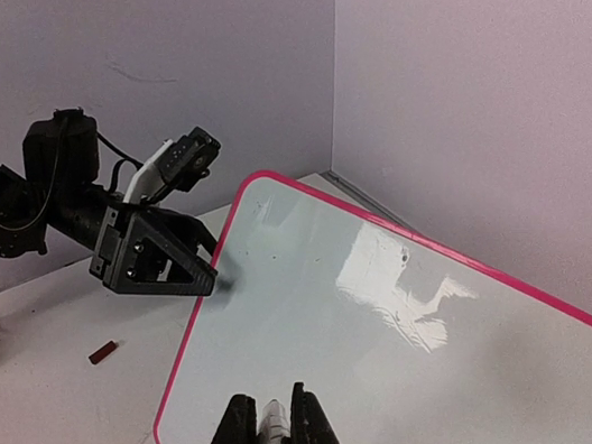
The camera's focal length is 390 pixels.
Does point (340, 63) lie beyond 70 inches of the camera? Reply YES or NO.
NO
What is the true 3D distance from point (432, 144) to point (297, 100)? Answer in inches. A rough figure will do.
11 inches
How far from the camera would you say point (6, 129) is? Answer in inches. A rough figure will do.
17 inches
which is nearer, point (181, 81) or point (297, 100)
point (181, 81)
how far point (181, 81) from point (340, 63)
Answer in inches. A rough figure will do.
12 inches
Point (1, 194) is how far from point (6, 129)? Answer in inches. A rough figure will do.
9 inches
